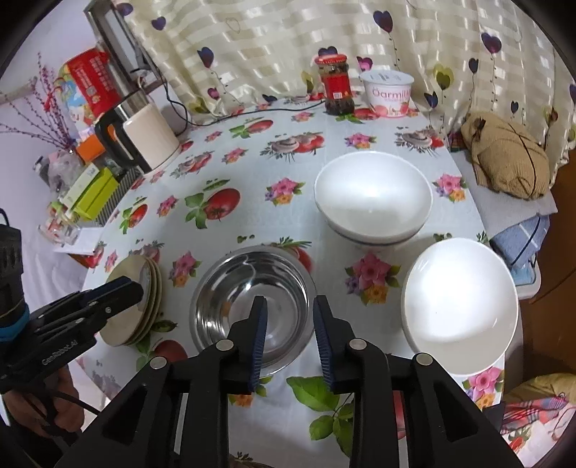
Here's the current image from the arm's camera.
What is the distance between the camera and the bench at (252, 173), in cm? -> 36.2 cm
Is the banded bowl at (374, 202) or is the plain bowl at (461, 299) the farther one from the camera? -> The banded bowl
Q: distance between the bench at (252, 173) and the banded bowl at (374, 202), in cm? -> 22.2 cm
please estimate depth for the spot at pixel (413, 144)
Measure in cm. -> 30.6 cm
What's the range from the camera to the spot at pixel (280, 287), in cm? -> 23.1 cm
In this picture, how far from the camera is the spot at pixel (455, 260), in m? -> 0.147 m
